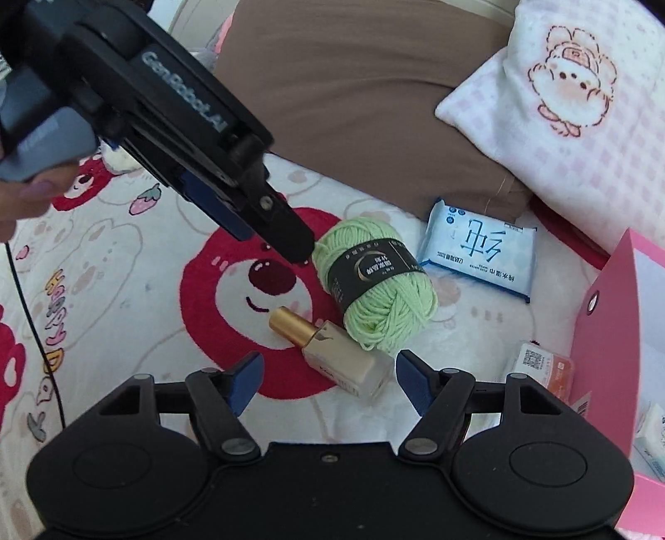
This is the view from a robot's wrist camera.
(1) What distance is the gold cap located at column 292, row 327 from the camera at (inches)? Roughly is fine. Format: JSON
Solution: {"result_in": 10}
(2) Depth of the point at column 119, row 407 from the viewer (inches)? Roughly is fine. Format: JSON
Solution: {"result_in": 3}
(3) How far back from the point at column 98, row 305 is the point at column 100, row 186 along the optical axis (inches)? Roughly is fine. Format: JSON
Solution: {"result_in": 7}
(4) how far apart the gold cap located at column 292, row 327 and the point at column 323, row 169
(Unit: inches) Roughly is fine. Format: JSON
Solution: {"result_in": 10}
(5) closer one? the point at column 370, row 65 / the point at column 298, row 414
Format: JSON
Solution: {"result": "point at column 298, row 414"}
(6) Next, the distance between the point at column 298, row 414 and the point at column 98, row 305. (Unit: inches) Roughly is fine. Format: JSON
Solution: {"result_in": 11}
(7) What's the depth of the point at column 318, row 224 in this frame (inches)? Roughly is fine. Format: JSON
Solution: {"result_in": 14}
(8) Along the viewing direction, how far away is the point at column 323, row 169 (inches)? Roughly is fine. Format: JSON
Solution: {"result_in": 16}
